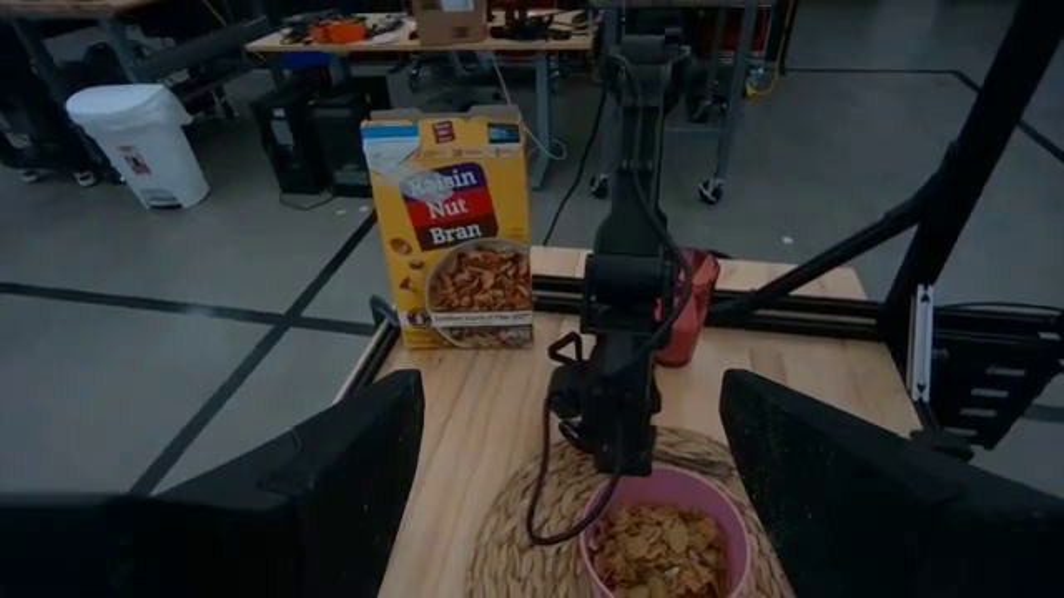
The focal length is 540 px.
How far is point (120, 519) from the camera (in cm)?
3.6
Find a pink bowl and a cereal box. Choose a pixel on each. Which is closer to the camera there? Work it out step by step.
Pink bowl: pixel (674, 487), depth ≈ 54.4 cm
Cereal box: pixel (444, 158), depth ≈ 66.4 cm
Depths: 54.4 < 66.4
Answer: pink bowl
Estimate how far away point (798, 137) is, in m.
3.503
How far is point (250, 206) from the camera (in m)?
3.229
